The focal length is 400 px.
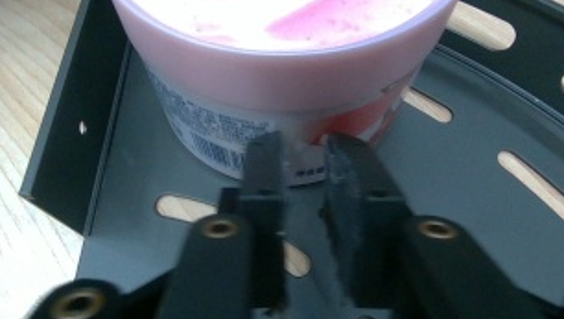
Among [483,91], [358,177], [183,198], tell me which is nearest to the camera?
[358,177]

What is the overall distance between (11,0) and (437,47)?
0.663ft

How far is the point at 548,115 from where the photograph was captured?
155 mm

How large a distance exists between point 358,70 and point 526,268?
9.2cm

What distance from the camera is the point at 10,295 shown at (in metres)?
0.126

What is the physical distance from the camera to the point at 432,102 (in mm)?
160

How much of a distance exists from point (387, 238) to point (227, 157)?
0.056m

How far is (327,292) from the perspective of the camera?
0.128m

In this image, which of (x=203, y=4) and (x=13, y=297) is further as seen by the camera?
(x=13, y=297)

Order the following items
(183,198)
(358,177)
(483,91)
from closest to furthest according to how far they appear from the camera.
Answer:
(358,177) < (183,198) < (483,91)

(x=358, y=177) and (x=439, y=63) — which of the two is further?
(x=439, y=63)

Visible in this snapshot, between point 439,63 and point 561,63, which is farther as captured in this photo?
point 439,63

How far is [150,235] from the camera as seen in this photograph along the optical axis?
13.4 centimetres

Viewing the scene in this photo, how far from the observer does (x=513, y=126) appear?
0.154m

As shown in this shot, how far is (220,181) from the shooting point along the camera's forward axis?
0.143m

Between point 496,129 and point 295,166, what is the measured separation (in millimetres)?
89

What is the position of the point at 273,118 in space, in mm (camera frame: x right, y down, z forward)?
(-2, -9, 86)

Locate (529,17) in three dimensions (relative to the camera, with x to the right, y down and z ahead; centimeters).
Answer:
(8.4, -4.9, 13.8)

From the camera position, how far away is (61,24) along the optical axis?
0.595 ft

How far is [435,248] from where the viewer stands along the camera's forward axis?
6.6 centimetres

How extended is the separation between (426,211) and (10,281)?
14.1cm

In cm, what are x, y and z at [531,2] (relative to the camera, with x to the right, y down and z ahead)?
(8.2, -5.2, 13.4)
